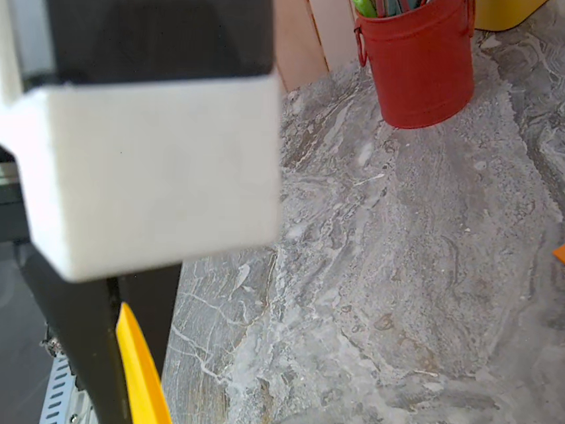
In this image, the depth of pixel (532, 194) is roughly 39.8 centimeters.
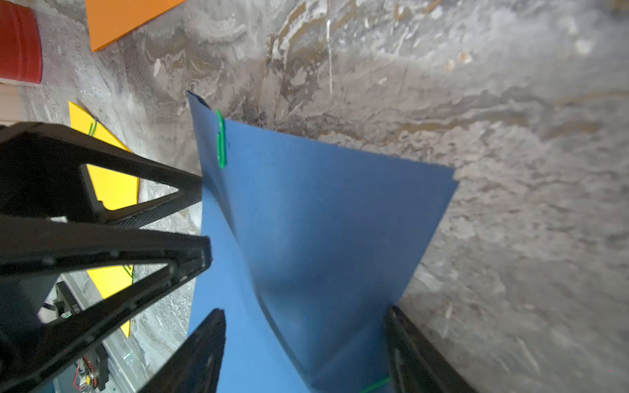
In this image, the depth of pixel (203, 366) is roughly 7.6 centimeters.
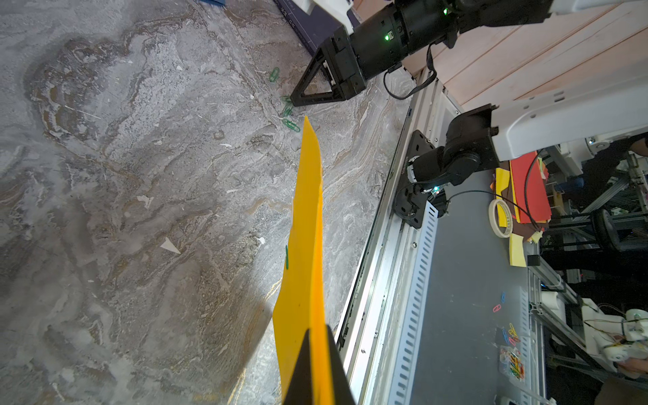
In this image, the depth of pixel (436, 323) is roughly 38.7 centimeters.
